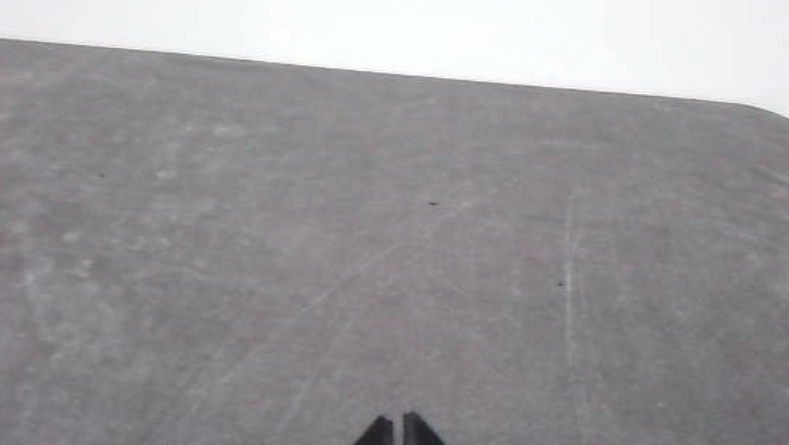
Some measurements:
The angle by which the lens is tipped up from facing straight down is 61°.
